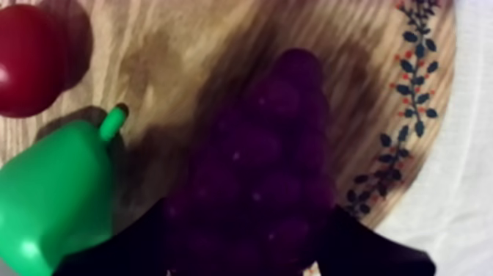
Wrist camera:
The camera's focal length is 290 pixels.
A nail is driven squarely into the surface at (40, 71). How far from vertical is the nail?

61 degrees

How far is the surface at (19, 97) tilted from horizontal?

42 degrees

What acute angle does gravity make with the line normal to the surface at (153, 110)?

1 degree

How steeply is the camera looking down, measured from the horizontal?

67 degrees

